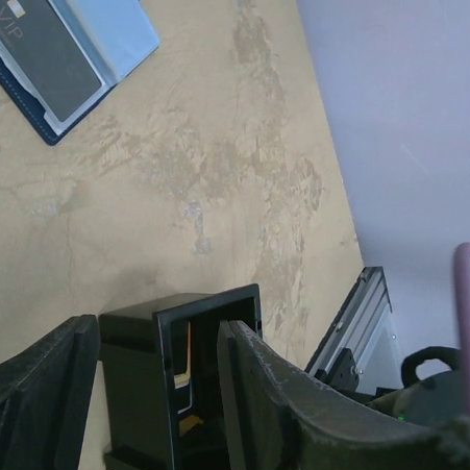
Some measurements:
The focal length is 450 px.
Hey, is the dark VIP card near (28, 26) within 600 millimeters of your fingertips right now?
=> yes
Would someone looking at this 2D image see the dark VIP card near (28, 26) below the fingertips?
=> no
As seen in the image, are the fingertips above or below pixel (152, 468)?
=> above
